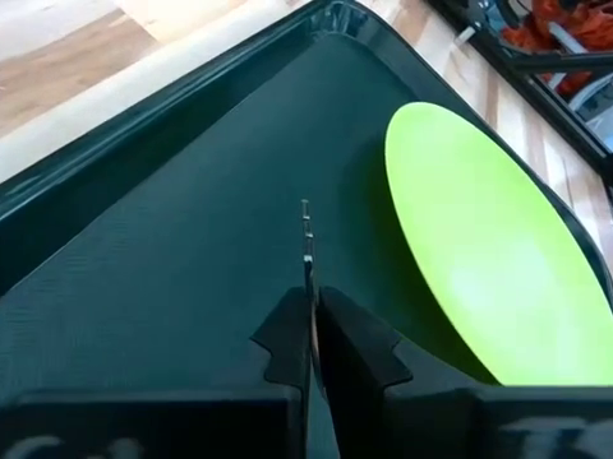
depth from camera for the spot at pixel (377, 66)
It's about 367 mm away.
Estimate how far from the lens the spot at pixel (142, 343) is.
135 mm, roughly.
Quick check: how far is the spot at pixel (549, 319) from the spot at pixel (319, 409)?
Best guess: 229 mm.
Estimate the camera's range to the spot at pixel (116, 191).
154 mm from the camera.
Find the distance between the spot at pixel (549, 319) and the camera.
Its depth is about 314 mm.
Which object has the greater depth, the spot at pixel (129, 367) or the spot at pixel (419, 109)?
That's the spot at pixel (419, 109).
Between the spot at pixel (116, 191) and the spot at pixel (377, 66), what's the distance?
Approximately 282 mm.
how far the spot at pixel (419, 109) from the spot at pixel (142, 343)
265 mm or so.
